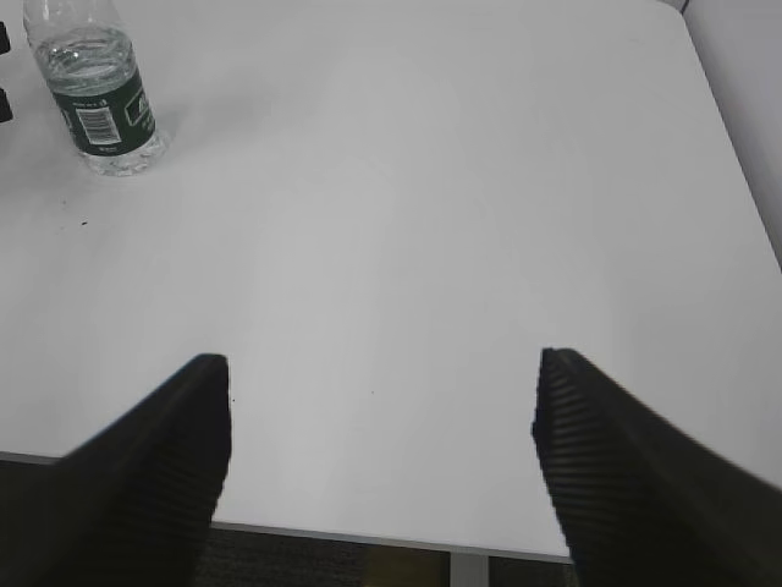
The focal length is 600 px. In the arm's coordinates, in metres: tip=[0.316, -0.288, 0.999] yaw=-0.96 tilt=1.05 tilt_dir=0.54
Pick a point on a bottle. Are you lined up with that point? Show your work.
Bottle: at (80, 42)
Spot straight below the gripper: (331, 583)
Gap right in the picture ≈ -0.169 m
Gap up in the picture ≈ 0.285 m
Picture right, in the arm's axes = (cos(yaw), sin(yaw)) = (cos(-0.96), sin(-0.96)) = (0.574, -0.819)
Picture up, in the arm's axes = (-sin(yaw), cos(yaw)) = (0.819, 0.574)
Move = gap right × picture right + gap up × picture up = -0.169 × (0.574, -0.819) + 0.285 × (0.819, 0.574) = (0.136, 0.302) m
New position = tip + move = (0.316, -0.288) + (0.136, 0.302) = (0.452, 0.014) m
Length of the move = √(0.136² + 0.302²) = 0.331 m
Lined up (within 0.02 m)? 0.331 ≥ 0.02, so no
